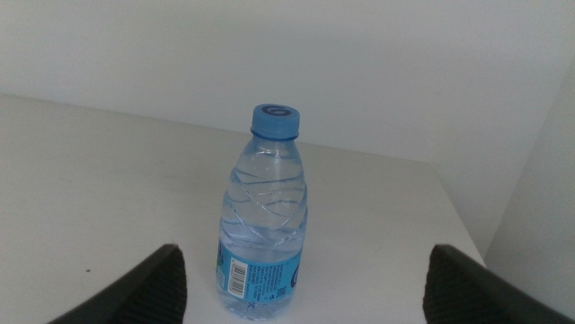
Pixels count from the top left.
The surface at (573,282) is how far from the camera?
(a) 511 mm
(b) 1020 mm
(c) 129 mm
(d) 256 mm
a

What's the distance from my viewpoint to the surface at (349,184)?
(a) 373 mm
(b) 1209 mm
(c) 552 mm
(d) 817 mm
c

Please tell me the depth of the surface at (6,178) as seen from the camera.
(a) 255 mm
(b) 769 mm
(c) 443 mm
c

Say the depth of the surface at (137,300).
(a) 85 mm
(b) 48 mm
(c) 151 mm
a

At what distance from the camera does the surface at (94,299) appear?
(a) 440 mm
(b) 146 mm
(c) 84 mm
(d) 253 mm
c

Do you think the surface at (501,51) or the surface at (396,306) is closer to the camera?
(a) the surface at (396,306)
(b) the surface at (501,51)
a

